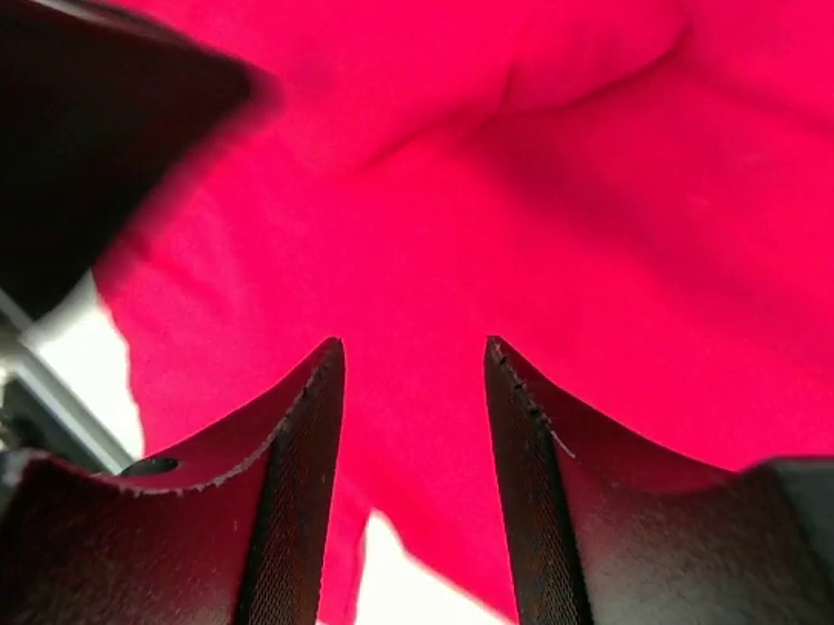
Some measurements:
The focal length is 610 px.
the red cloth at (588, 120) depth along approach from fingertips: 7.3 cm
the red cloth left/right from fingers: 5.3 cm right
